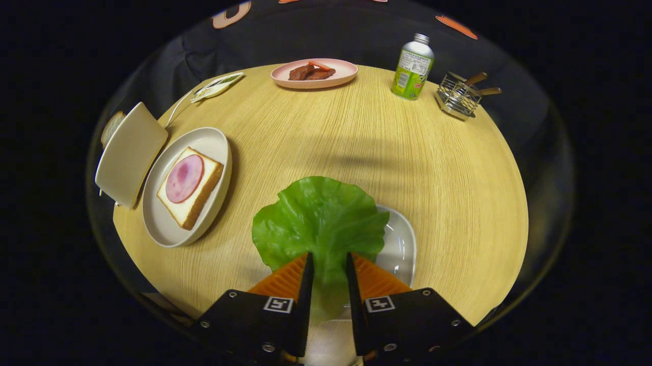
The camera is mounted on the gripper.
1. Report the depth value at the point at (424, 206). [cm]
Around 17.1 cm
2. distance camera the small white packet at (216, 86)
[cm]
Around 31.3 cm
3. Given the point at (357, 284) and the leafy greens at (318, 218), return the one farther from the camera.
The leafy greens at (318, 218)
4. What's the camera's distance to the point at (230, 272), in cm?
Around 14.1 cm
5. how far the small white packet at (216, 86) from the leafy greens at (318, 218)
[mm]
Around 542 mm
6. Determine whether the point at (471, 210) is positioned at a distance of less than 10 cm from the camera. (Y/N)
N
